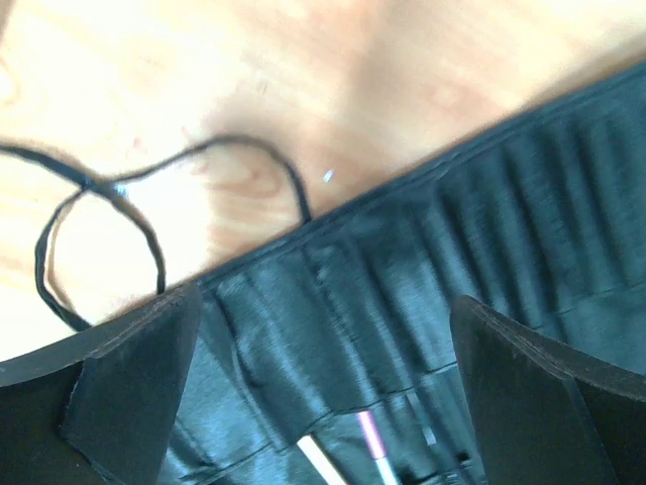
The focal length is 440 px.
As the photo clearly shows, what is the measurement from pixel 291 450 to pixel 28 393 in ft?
0.553

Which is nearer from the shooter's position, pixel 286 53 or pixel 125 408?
pixel 125 408

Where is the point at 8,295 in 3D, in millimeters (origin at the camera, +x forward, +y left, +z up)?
(181, 132, -22)

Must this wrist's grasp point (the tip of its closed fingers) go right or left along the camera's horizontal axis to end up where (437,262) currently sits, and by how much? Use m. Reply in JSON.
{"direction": "right", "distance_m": 0.048}

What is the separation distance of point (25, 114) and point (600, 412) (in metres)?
0.193

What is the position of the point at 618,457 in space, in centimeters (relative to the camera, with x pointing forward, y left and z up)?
(6.3, -4.4, -3.2)

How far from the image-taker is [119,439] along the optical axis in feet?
0.302

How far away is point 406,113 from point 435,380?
0.397ft

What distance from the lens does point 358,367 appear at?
19.7cm

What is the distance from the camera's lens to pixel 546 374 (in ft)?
0.274

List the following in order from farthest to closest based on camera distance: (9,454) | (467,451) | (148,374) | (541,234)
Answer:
1. (467,451)
2. (541,234)
3. (148,374)
4. (9,454)

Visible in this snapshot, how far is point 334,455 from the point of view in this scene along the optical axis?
21.5 centimetres

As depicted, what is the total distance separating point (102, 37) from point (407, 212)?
129 mm

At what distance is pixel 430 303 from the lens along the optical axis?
190 millimetres

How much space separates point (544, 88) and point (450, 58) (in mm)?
40

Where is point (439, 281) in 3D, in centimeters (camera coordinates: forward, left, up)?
(18.7, -5.0, -1.7)

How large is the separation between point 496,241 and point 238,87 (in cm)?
12.1

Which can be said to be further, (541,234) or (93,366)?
(541,234)

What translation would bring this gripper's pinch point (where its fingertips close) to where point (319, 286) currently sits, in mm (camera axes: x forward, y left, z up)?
(36, 2, 1)

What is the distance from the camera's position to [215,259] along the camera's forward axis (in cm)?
18.2

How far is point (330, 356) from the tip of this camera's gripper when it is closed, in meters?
0.056

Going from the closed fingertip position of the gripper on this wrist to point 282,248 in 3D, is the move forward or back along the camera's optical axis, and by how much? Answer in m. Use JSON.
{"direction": "forward", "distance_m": 0.032}

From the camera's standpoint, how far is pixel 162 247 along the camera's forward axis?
0.179m

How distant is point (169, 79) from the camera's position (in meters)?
0.159

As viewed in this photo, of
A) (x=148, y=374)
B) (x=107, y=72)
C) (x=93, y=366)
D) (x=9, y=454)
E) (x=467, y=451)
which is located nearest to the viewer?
(x=9, y=454)

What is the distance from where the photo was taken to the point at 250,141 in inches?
6.63

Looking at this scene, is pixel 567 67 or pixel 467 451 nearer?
pixel 567 67
